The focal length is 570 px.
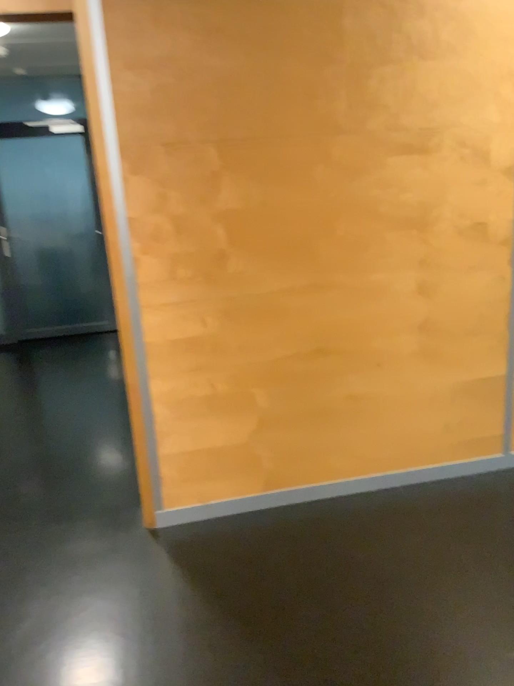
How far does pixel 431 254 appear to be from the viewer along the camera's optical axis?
2.42 meters

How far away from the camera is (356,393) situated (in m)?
2.52

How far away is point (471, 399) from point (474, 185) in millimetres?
967

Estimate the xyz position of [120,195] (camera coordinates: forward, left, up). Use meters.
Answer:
(2.10, 0.50, 0.51)

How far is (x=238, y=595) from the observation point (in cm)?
198

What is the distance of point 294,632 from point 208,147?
169cm

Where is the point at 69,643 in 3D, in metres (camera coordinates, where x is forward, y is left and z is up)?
(1.83, 0.60, -0.99)

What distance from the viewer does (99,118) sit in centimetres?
202

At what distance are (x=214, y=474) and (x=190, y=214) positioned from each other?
1.11 m

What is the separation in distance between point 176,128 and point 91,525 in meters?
1.67

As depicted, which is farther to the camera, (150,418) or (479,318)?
(479,318)

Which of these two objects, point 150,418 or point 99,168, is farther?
point 150,418

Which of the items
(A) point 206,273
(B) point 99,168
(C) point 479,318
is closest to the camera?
(B) point 99,168

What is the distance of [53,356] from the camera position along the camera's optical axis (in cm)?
487

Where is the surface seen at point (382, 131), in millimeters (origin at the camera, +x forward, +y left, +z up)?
(2244, -500, 803)

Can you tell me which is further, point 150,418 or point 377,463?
point 377,463

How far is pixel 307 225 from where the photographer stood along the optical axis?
2.28m

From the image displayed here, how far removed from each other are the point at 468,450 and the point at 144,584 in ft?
5.23

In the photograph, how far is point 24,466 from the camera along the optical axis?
3.04 metres

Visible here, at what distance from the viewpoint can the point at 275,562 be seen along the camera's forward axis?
2137mm

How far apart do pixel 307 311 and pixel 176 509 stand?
3.36 feet

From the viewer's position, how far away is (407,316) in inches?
97.4

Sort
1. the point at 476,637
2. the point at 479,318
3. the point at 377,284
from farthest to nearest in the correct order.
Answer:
the point at 479,318 → the point at 377,284 → the point at 476,637
